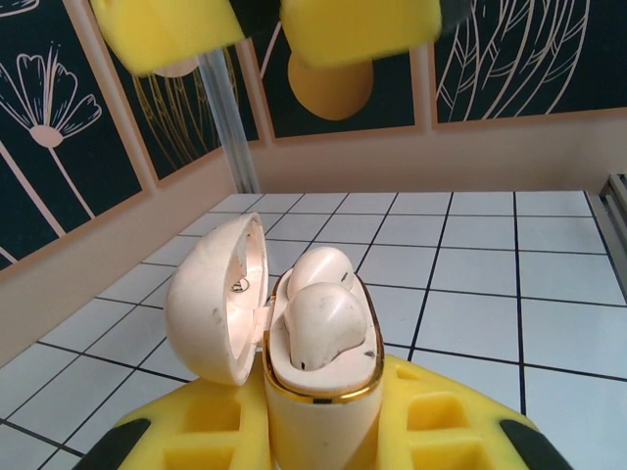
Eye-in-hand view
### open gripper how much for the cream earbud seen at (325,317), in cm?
1.4 cm

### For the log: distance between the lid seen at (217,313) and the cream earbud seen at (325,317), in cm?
1.8 cm

